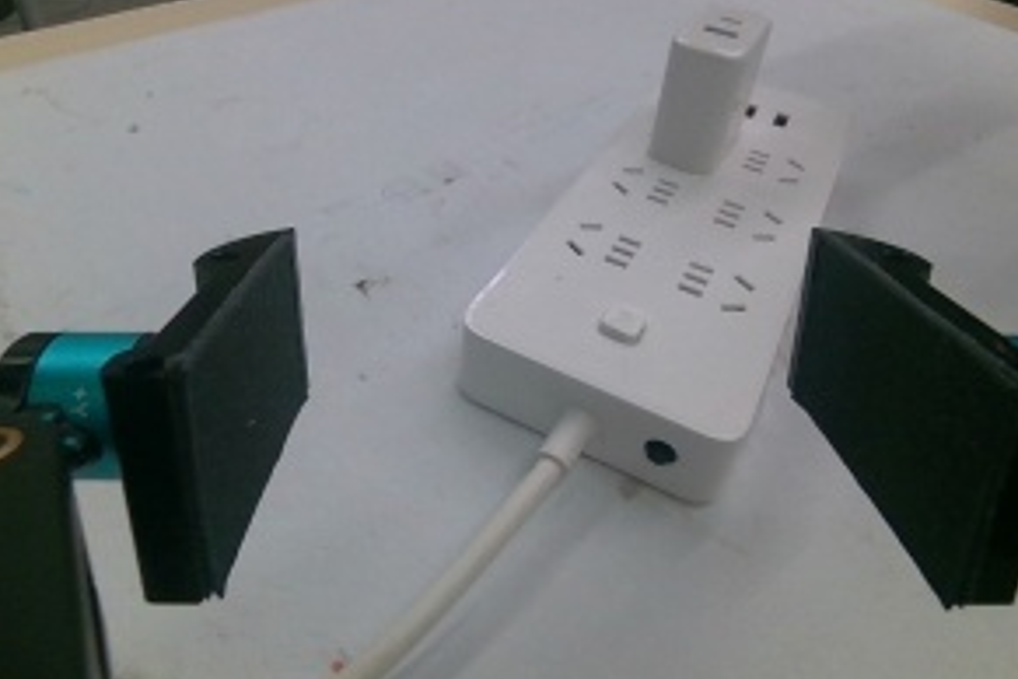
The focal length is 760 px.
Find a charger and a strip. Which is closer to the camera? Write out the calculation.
Charger: at (711, 89), depth ≈ 27.3 cm
Strip: at (652, 288), depth ≈ 24.2 cm
Depths: 24.2 < 27.3
Answer: strip
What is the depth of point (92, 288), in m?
0.269
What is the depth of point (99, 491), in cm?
20.9
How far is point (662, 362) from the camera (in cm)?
21.8
